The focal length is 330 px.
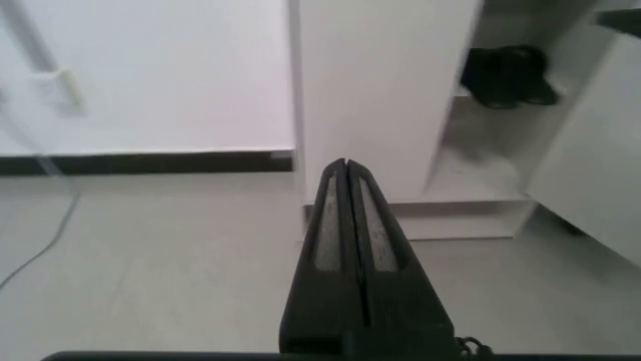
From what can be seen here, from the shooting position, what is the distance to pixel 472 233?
25.72 inches

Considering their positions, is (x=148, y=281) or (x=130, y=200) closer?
(x=148, y=281)

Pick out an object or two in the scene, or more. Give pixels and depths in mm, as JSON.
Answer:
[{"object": "pale tiled floor", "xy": [150, 262], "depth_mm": 622}]

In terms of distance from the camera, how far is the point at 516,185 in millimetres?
589

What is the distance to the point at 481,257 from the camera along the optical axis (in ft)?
2.069

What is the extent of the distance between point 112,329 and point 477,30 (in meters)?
0.816

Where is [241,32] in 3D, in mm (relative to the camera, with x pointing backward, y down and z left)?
(-603, -277, 138)

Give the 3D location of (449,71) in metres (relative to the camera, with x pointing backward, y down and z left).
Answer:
(-0.422, -0.145, -0.170)

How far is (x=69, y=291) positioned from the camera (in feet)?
1.915

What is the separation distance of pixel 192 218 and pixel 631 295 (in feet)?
2.737

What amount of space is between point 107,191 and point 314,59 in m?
0.611

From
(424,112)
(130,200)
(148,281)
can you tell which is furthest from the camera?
(130,200)

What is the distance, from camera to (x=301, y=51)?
39.8cm

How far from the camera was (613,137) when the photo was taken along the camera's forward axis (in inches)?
17.25

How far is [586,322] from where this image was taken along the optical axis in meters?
0.542

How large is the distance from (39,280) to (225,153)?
0.417 m

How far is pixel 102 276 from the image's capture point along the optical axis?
60.3 centimetres

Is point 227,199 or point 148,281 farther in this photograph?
point 227,199
